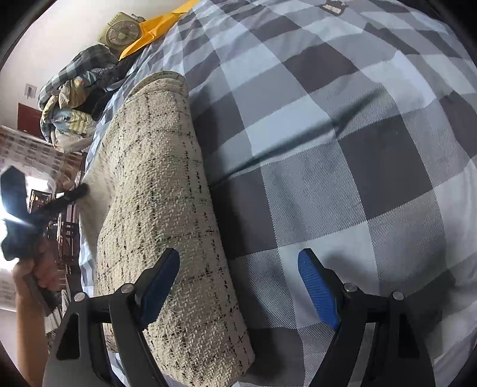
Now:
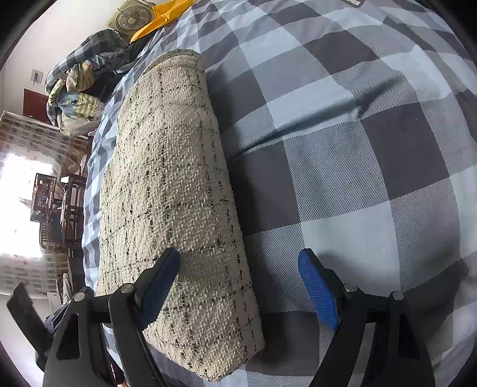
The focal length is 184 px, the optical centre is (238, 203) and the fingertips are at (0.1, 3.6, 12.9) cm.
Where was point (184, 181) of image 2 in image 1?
[172, 215]
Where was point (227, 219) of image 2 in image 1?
[213, 249]
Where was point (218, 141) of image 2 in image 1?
[202, 171]
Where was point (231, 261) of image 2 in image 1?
[219, 287]
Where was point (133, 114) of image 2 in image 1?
[120, 140]
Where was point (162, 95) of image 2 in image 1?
[150, 120]
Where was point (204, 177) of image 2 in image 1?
[191, 210]
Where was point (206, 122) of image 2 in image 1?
[191, 152]
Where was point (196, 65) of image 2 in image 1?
[181, 89]
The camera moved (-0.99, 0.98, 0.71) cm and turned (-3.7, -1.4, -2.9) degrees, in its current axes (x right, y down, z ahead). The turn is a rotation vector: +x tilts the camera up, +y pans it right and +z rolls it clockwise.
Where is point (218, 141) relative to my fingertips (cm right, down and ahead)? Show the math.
Same point in image 1: (202, 171)
Lens distortion: too large to triangulate
Estimated depth: about 13.7 cm
Right of the camera: about -1.5 cm
Down from the camera: about -4.8 cm
Offset = (right, down, depth) - fingertips = (-1.5, -4.8, 13.7) - (0.1, 3.6, 12.9) = (-1.6, -8.4, 0.8) cm
Is that point where the fingertips would close? no
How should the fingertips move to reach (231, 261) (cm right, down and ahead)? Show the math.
Same point in image 1: (219, 287)
Lens distortion: too large to triangulate
Estimated depth: about 11.2 cm
Right of the camera: about -0.4 cm
Down from the camera: about 3.7 cm
Offset = (right, down, depth) - fingertips = (-0.4, 3.7, 11.2) - (0.1, 3.6, 12.9) = (-0.5, 0.1, -1.7) cm
Is that point where the fingertips would close? yes
